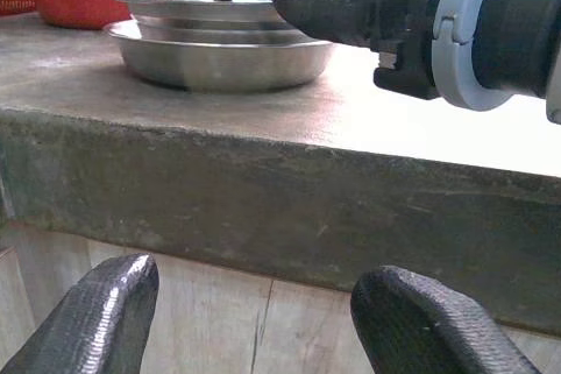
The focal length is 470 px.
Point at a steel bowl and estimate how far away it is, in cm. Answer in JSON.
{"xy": [219, 68], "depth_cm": 27.9}
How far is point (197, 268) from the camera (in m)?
0.300
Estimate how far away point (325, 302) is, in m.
0.286
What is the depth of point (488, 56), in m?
0.159
